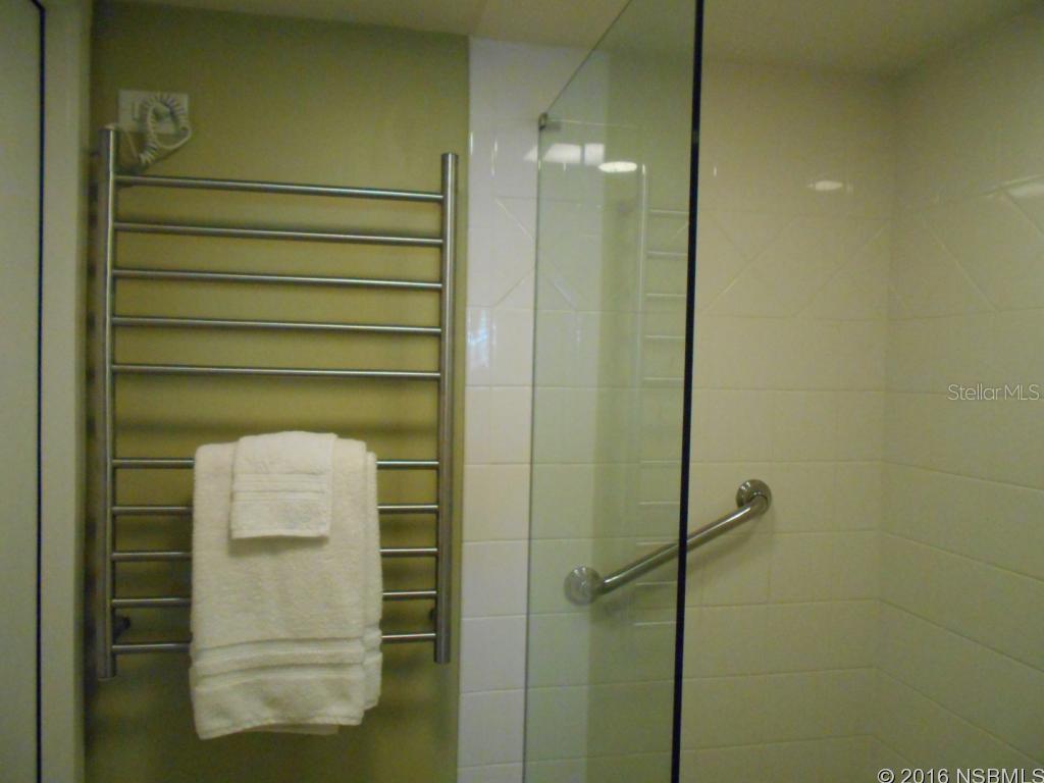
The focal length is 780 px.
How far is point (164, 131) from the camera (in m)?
1.363
